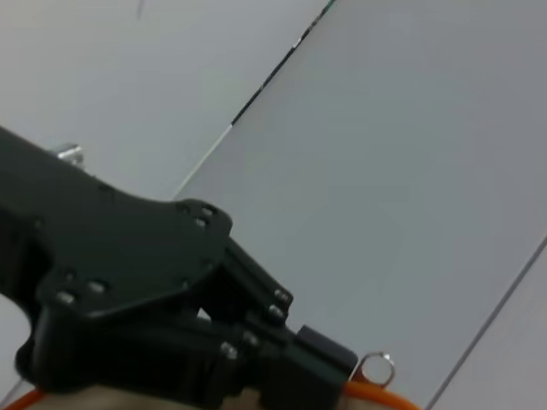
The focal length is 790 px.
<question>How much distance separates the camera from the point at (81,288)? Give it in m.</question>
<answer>Estimated at 0.199 metres.</answer>
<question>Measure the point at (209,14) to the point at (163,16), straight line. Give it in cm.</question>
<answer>Estimated: 5.4 centimetres.</answer>
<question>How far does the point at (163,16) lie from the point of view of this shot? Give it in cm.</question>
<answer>The depth is 78.8 centimetres.</answer>
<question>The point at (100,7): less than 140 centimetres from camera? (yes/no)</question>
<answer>Yes.</answer>
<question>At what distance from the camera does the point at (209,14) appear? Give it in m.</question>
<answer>It's 0.820 metres away.</answer>
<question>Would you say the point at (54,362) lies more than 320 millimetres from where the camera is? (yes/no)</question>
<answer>No.</answer>
